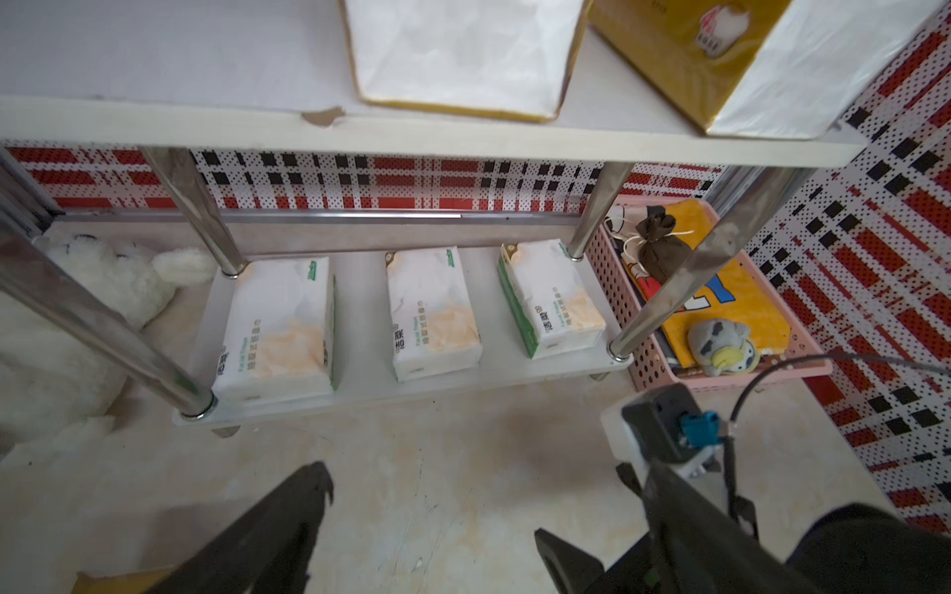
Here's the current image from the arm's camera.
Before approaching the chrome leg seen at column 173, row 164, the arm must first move 27.1 centimeters to the left and 5.0 centimeters up.
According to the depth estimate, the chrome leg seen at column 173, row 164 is 29.4 centimeters from the camera.
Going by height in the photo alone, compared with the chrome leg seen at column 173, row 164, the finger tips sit lower.
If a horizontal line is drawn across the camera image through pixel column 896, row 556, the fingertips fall above it.
